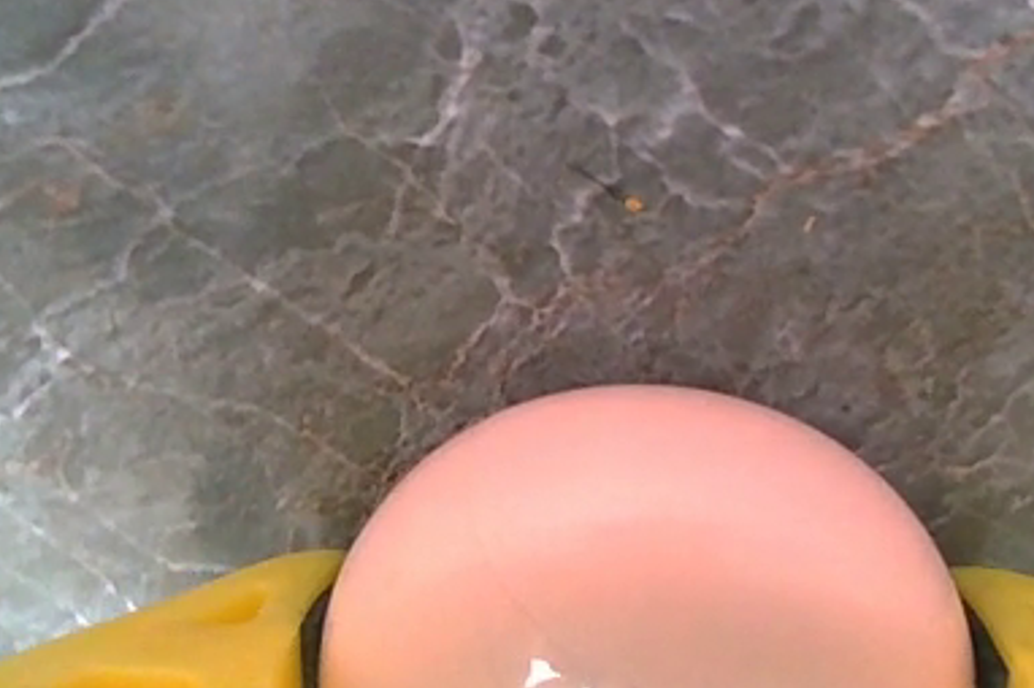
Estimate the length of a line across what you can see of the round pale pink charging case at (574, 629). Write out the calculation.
True size: about 4.6 cm
Endpoints: (326, 629), (964, 629)
Apparent size = 964 - 326 = 638 px
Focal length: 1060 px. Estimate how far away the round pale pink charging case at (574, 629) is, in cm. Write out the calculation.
Distance from the camera = focal length * true size / apparent size = 1060 * 4.6 / 638 = 7.6 cm
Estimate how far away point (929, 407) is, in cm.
8.2
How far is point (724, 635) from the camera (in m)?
0.071
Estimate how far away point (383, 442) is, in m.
0.087
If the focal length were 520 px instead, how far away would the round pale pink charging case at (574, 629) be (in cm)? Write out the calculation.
Distance from the camera = focal length * true size / apparent size = 520 * 4.6 / 638 = 3.7 cm
